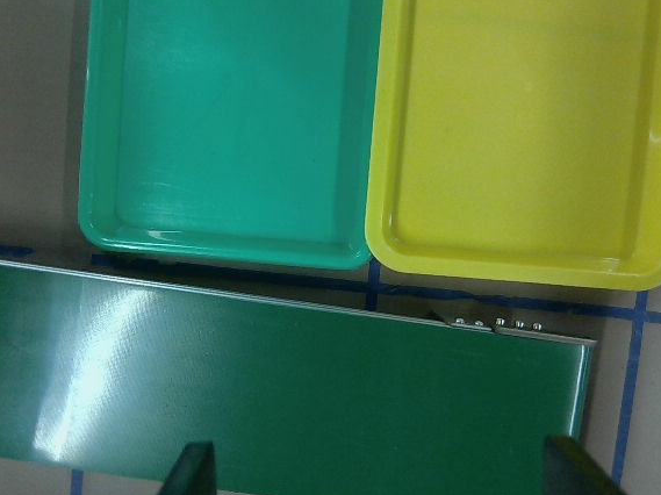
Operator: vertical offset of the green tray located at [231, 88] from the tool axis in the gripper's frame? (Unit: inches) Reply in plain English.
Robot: The TCP, moving up or down in the gripper frame to center on the green tray located at [231, 88], needs to go 6.9 inches up.
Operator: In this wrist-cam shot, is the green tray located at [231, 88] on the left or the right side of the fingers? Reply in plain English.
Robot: Relative to the gripper, the green tray located at [231, 88] is on the left.
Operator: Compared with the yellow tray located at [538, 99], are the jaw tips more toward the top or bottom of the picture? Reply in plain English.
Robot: The jaw tips are nearer the bottom of the picture than the yellow tray located at [538, 99].
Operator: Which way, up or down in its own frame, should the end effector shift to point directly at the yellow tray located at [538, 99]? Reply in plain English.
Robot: For pointing at the yellow tray located at [538, 99], the required vertical shift in gripper coordinates is up.
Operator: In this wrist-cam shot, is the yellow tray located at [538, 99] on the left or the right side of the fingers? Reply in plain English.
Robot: Relative to the gripper, the yellow tray located at [538, 99] is on the right.
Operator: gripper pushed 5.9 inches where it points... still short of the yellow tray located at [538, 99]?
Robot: Yes
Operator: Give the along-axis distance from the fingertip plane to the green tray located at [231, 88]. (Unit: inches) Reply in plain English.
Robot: To be level with the green tray located at [231, 88], the gripper must still advance 12.7 inches.
